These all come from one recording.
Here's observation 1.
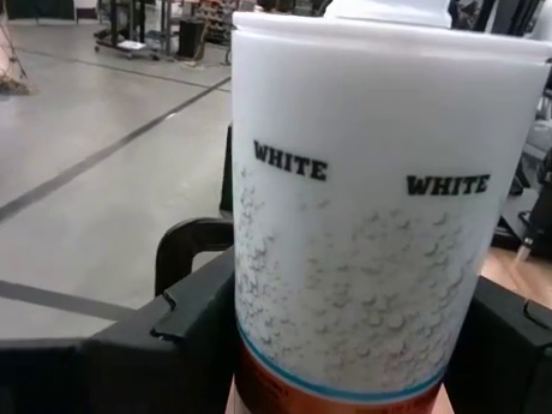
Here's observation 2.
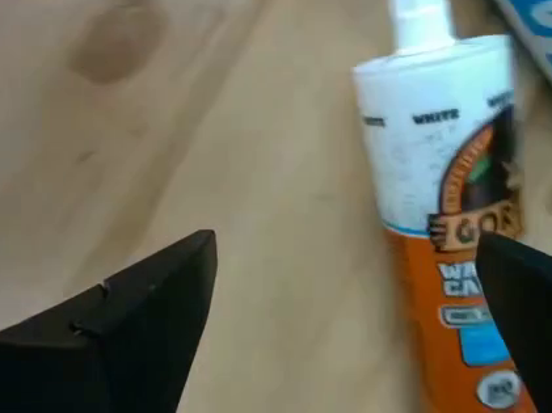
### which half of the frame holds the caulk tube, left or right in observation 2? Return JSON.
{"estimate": "right"}

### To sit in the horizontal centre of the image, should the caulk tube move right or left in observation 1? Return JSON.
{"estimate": "left"}

